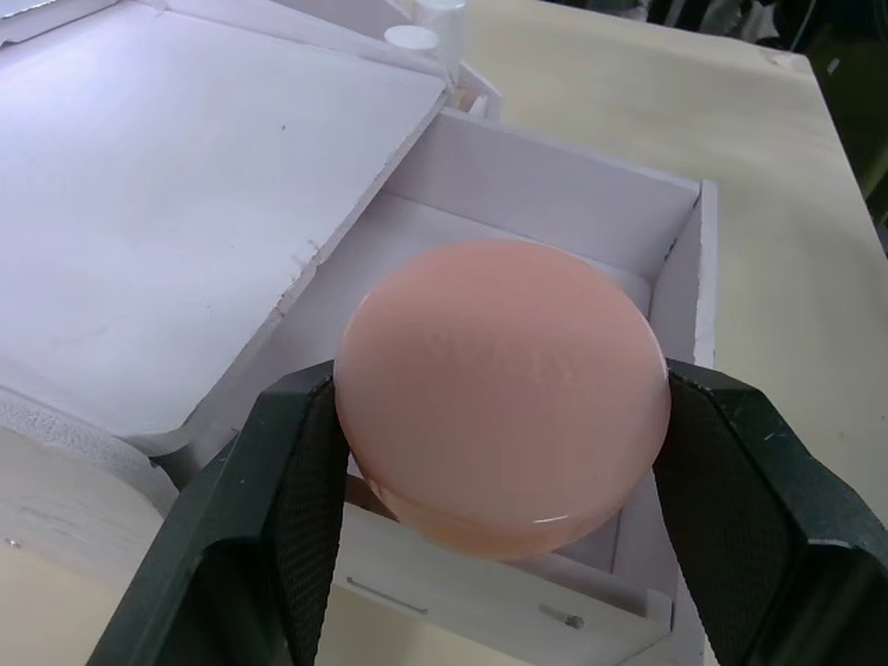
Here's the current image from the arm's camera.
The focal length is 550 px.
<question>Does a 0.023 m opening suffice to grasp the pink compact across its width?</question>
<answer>nope</answer>
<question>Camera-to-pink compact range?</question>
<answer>0.086 m</answer>
